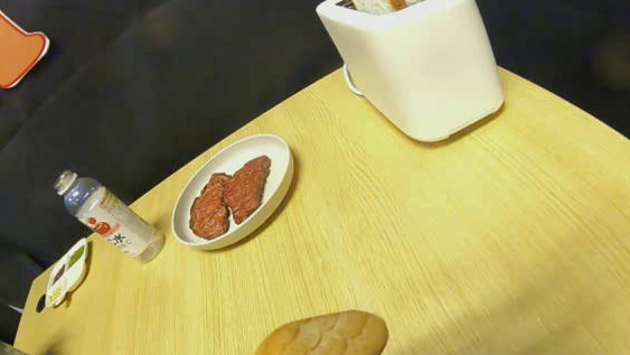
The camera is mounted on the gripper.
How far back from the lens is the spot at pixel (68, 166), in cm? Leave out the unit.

64.2

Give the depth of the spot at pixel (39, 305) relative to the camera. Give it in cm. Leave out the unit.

64.0

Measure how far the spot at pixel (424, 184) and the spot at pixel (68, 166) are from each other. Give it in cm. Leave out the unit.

70.5

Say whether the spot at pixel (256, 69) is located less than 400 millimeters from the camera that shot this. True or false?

False.

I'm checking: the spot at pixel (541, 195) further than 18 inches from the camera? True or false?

False.

